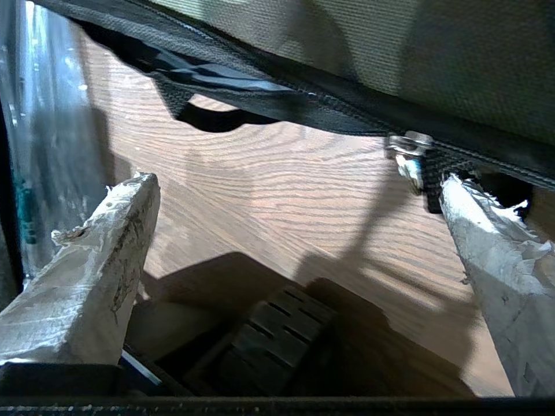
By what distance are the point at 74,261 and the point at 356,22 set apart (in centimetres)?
9.8

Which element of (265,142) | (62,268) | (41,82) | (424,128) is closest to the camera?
(62,268)

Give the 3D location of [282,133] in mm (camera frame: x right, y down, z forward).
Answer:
(5, -69, 347)

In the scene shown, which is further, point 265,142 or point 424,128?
point 265,142

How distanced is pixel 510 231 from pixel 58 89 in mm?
534

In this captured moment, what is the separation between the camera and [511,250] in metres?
0.085

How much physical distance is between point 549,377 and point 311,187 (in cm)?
28.2

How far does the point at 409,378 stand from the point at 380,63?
1.102 ft

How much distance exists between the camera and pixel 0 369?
58 millimetres

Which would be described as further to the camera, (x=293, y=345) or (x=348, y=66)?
(x=293, y=345)

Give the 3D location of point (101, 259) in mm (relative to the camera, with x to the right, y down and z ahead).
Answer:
(-39, 11, 82)

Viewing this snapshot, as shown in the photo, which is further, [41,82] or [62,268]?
[41,82]

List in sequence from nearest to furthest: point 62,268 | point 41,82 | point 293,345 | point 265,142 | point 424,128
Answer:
point 62,268, point 424,128, point 293,345, point 265,142, point 41,82

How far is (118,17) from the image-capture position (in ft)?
0.486

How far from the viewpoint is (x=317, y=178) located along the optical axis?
342 millimetres

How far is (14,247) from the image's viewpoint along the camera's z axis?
569mm

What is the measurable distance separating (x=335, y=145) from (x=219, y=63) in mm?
196

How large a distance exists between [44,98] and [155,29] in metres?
0.422

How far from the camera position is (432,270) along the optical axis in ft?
1.013

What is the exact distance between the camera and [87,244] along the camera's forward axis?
0.085 metres

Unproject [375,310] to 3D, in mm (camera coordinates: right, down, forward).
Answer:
(93, 97, 353)

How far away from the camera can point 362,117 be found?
11.2cm

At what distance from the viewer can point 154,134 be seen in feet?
1.466
